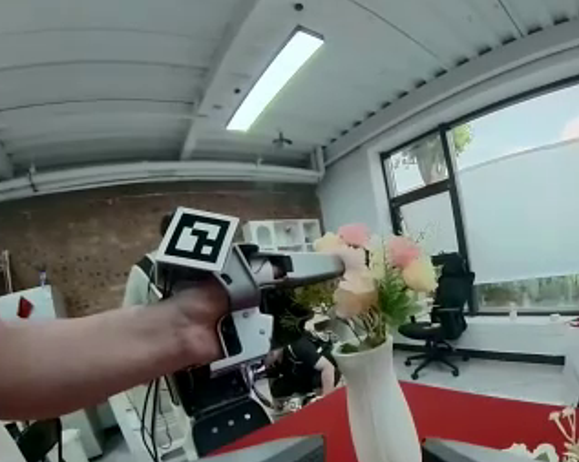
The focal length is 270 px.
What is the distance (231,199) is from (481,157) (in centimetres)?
296.9

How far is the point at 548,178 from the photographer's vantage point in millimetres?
1849

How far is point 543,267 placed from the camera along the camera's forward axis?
1.866 m

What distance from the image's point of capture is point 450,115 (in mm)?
2613

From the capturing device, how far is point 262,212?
151.92 inches

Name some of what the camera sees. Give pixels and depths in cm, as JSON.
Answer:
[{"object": "vase", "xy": [382, 422], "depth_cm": 25.6}]

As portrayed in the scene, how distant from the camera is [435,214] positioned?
292.7 centimetres

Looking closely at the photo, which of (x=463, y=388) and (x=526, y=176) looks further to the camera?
(x=526, y=176)

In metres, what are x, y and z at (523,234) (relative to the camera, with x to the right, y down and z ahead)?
(2.189, -0.089, 2.051)

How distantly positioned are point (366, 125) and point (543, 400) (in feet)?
11.062

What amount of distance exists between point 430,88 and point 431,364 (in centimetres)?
286.7

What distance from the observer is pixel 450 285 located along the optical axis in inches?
96.66

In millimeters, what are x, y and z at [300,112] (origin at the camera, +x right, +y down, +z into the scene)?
(78, -1299, 3091)

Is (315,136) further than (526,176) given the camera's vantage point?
Yes

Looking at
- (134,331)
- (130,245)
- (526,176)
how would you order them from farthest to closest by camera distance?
(130,245) > (526,176) > (134,331)

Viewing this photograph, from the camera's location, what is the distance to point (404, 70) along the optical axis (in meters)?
2.388

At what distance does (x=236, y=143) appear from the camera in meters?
3.583

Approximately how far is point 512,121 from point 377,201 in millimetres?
1784
